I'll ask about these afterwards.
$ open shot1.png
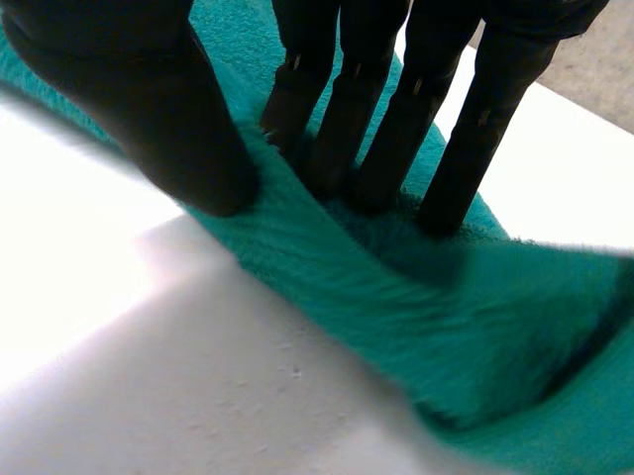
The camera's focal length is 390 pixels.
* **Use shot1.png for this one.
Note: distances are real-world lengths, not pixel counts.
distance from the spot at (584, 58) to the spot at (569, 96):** 4.7 cm.
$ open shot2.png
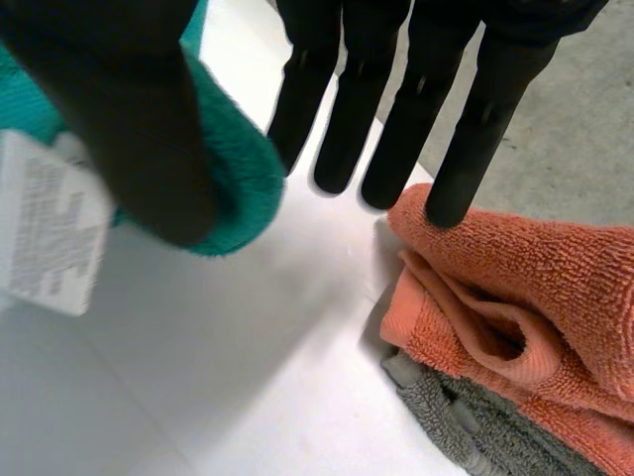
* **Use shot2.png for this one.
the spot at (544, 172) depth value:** 53.8 cm.
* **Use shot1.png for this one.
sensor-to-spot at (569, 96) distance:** 50.9 cm.
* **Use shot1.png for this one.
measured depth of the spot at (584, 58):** 48.5 cm.
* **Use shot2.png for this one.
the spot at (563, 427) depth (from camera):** 17.5 cm.
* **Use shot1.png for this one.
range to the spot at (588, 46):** 47.8 cm.
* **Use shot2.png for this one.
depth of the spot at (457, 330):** 19.3 cm.
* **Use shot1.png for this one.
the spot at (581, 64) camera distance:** 48.9 cm.
